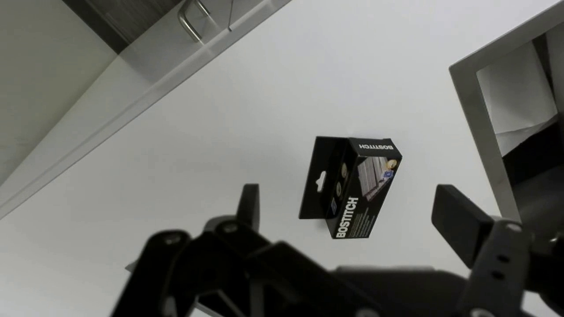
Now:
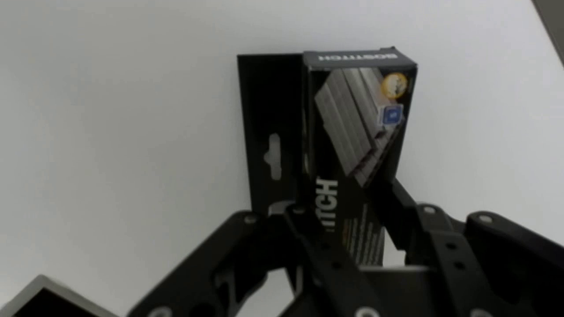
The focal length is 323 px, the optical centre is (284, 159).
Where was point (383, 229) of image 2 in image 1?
moved
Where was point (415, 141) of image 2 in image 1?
[404, 180]
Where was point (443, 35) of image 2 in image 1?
[427, 136]
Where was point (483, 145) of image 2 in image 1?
[436, 184]
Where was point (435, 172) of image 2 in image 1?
[411, 195]
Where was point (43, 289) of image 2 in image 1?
hidden
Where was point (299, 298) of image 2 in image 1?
on the gripper
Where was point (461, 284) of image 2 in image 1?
on the gripper
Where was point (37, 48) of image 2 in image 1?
[224, 127]
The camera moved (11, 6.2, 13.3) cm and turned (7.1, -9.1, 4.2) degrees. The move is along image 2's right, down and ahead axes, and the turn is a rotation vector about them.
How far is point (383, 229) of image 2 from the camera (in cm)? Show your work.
Same point in image 1: it moved, so can't triangulate
Estimated depth ~ 15.9 cm
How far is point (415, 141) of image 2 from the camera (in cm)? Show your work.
Same point in image 1: (404, 180)
Lens distortion: small
With the camera's turn undone = (404, 180) rotated by (-7.1, 9.1, -4.2) degrees = (472, 212)
Shift in y = 212 - 141 = 71 px
Pixels from centre = 212 - 159 = 53 px
Depth = (focal length * move down - pixels from centre * move ahead) / shift = (323 * 6.2 - 53 * 13.3) / 71 = (2002.6 - 704.9) / 71 = 1297.7 / 71 = 18.3 cm
